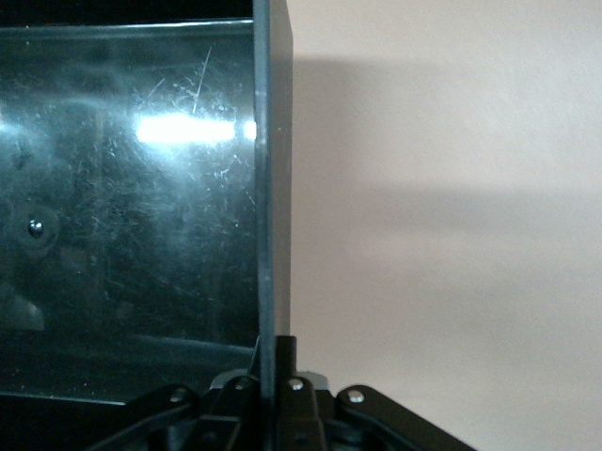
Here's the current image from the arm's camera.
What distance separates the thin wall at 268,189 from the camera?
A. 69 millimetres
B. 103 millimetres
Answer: B. 103 millimetres
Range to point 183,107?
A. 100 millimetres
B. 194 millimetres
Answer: B. 194 millimetres
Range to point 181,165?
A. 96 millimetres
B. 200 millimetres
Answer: B. 200 millimetres
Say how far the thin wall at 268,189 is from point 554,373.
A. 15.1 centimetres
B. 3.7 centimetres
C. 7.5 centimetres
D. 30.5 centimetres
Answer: D. 30.5 centimetres
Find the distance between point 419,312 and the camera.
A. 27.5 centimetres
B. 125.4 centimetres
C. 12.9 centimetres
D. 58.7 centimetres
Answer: A. 27.5 centimetres
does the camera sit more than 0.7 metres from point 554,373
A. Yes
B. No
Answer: B. No
